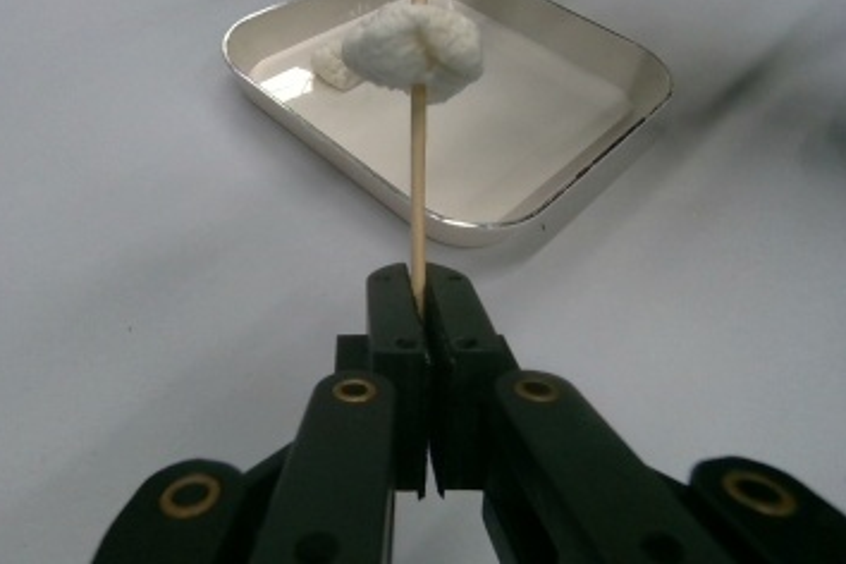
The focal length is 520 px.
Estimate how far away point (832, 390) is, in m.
0.157
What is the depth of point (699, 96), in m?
0.243
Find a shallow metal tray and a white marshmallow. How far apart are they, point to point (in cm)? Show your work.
Shallow metal tray: at (531, 135), depth ≈ 21.5 cm
White marshmallow: at (412, 44), depth ≈ 9.3 cm
Difference in the image plane ≈ 6.5 cm
Depth difference = 21.5 - 9.3 = 12.2 cm
Distance = sqrt(difference in the image plane^2 + depth difference^2) = sqrt(6.5^2 + 12.2^2) = 13.8 cm
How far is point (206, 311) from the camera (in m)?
0.159
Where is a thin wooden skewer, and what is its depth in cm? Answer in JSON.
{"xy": [419, 273], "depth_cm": 9.7}
